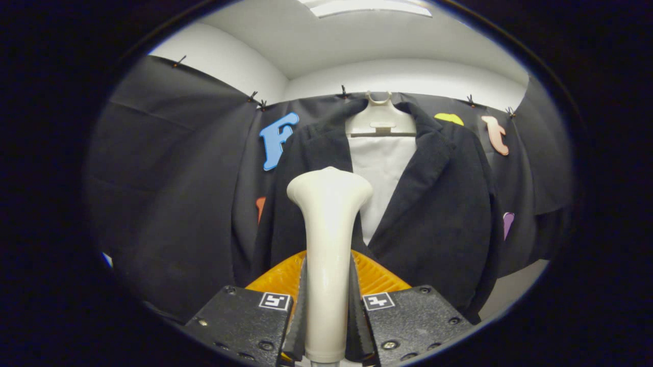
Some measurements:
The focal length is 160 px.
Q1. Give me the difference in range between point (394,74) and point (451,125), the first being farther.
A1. approx. 82.5 cm

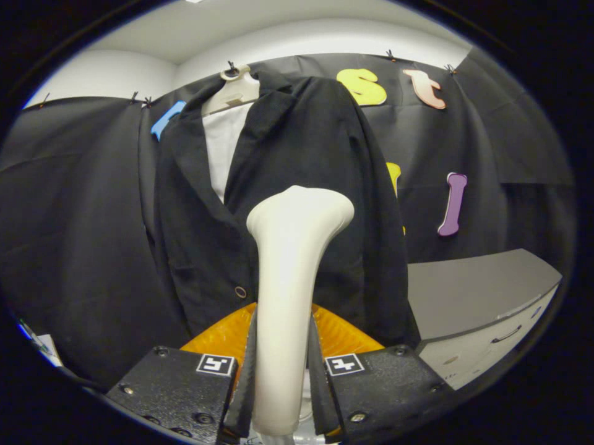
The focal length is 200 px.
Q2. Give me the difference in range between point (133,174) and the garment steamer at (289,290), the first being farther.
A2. approx. 59.9 cm

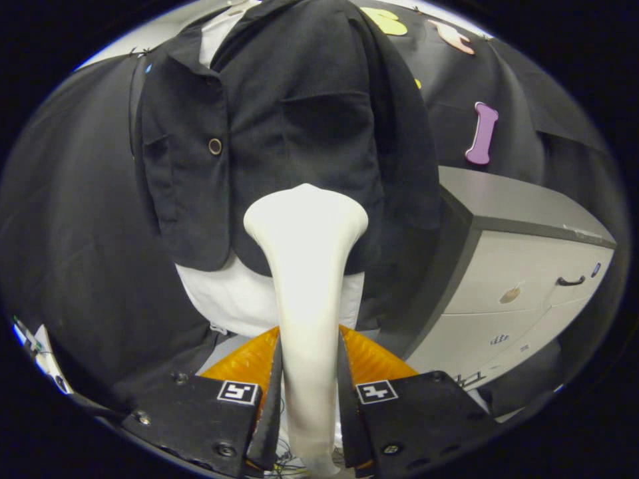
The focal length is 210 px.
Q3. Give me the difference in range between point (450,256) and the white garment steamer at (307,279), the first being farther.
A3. approx. 10.6 cm

